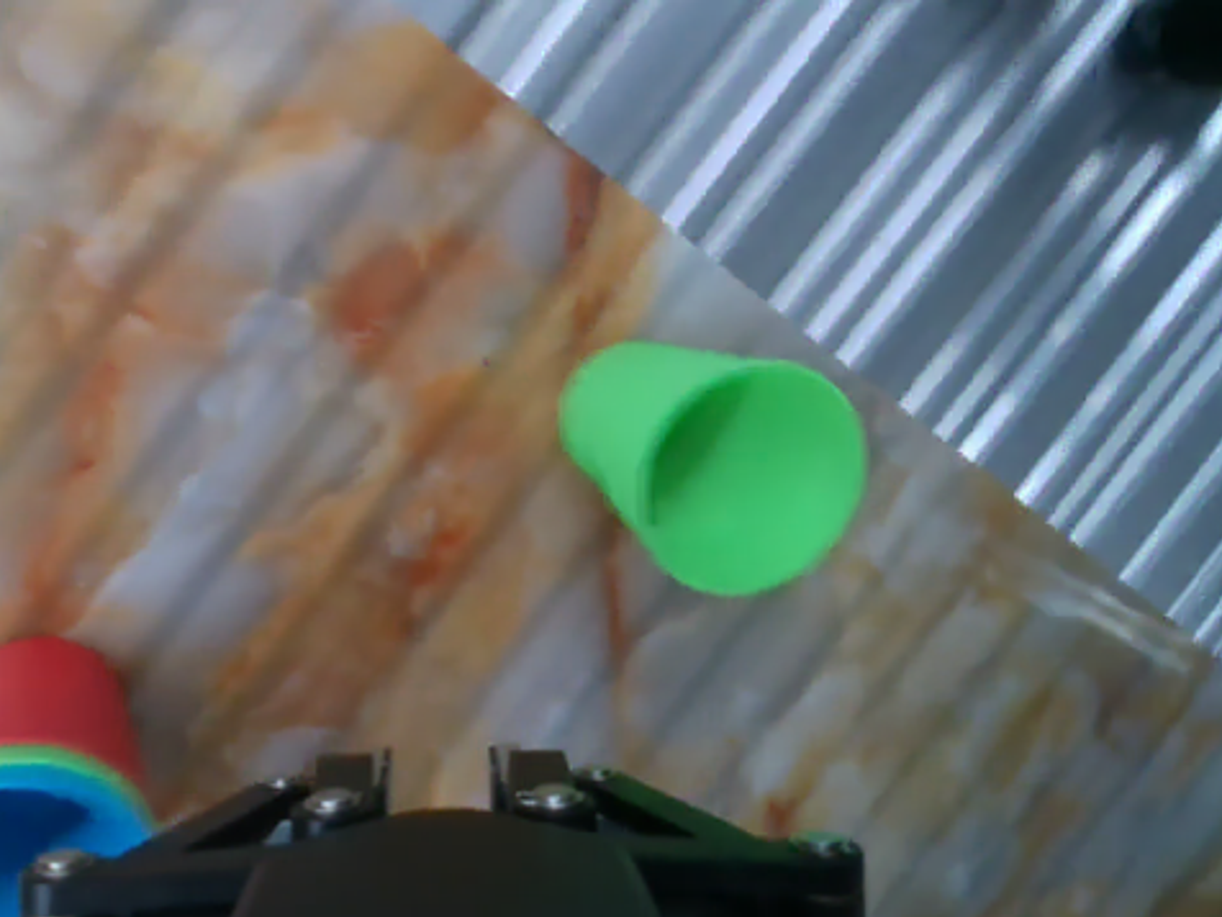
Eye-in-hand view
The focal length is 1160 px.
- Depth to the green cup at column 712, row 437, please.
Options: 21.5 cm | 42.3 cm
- 42.3 cm
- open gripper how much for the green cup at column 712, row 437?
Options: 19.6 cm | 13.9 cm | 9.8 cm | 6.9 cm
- 9.8 cm
